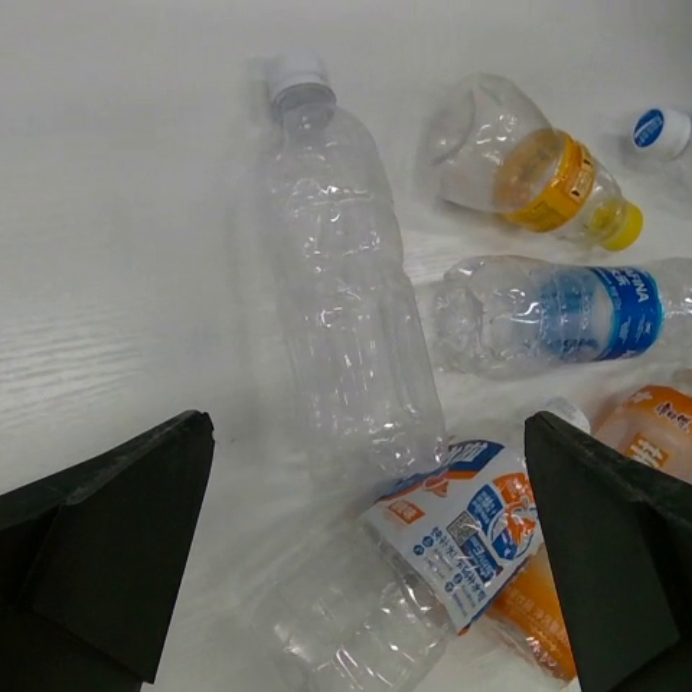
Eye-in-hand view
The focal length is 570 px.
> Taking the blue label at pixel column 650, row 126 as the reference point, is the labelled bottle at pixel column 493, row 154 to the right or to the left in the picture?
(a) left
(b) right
(a)
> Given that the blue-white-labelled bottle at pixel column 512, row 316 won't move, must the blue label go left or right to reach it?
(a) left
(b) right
(a)
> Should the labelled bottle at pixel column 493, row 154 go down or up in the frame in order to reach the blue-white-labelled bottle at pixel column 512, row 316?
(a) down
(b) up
(a)
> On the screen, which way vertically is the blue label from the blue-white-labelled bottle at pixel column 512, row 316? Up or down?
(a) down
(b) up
(b)
